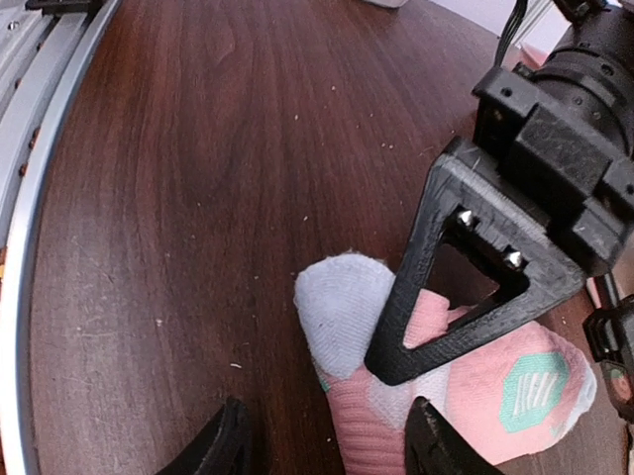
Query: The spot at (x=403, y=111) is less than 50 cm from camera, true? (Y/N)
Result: Y
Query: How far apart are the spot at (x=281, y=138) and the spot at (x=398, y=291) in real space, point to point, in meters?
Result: 0.112 m
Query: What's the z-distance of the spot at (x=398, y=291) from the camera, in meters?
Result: 0.109 m
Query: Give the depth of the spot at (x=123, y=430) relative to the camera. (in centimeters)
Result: 9.1 cm
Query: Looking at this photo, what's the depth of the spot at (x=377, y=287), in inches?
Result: 4.7 in
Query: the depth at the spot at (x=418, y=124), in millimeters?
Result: 237 mm
